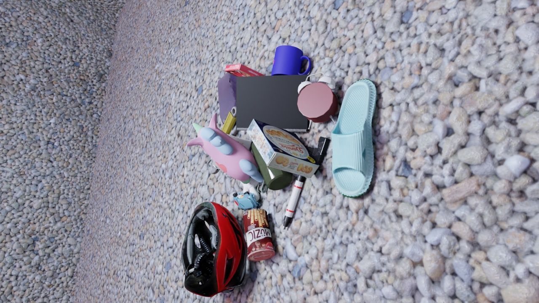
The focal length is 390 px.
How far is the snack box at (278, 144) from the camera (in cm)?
94.6
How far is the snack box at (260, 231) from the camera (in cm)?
102.8
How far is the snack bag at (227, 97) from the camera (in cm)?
133.6
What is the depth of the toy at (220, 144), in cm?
107.2
